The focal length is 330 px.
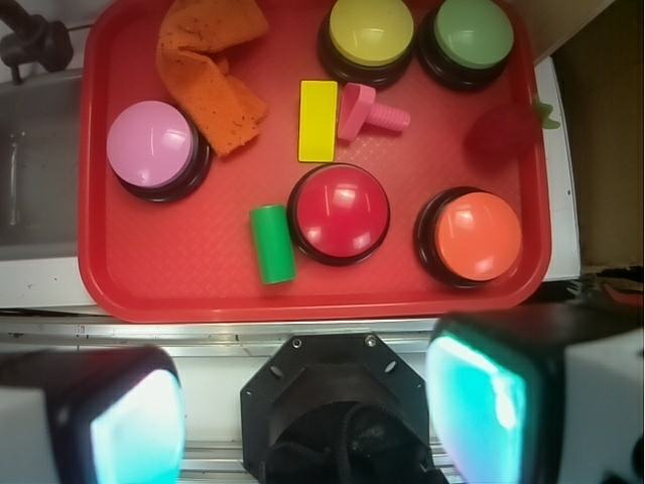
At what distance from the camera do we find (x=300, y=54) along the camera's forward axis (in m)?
0.295

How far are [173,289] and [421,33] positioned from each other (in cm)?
31.6

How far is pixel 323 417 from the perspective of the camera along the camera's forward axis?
20.1 cm

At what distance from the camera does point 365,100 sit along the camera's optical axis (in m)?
0.249

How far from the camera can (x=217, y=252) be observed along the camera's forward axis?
0.286 metres

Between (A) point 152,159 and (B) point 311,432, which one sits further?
(A) point 152,159

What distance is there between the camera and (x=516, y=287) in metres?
0.286

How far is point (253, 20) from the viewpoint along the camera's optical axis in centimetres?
26.9

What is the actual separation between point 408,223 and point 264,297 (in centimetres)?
14.2

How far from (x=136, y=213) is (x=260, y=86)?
156 millimetres

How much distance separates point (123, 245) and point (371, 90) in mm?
241

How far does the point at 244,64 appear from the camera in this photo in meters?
0.293

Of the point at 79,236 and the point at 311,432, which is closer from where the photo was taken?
the point at 311,432

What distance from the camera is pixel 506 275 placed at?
293mm

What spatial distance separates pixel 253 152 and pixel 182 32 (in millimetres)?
106

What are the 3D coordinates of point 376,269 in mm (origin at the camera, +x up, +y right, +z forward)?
(-20, 61, 291)

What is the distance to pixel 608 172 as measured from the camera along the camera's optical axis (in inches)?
11.09

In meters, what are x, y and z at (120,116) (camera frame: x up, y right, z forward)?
(0.106, -0.151, 0.261)

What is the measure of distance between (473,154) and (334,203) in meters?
0.145

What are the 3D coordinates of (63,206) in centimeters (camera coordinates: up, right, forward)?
(3.6, -21.7, 28.5)
